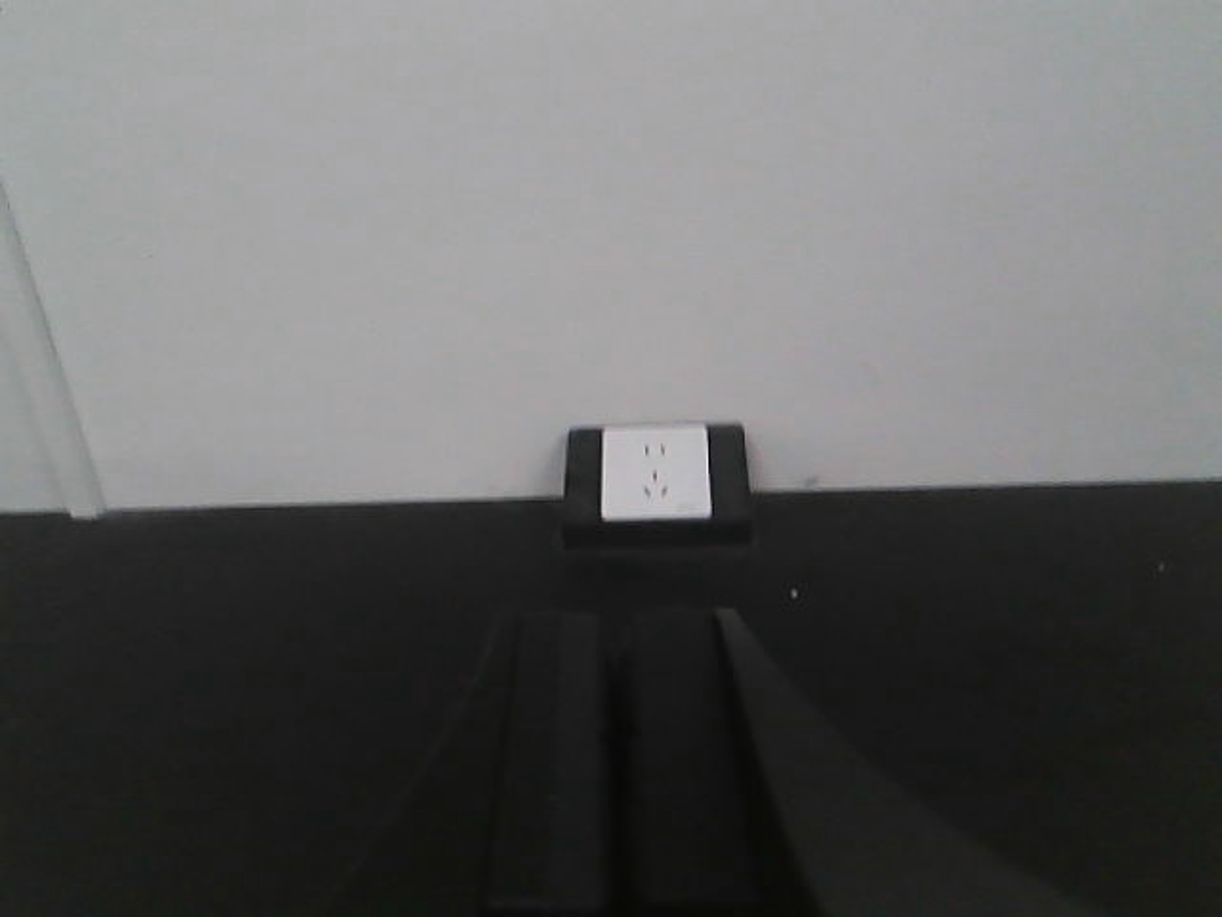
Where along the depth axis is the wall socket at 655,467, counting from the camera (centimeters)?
75.6
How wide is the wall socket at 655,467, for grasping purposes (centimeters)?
8.5
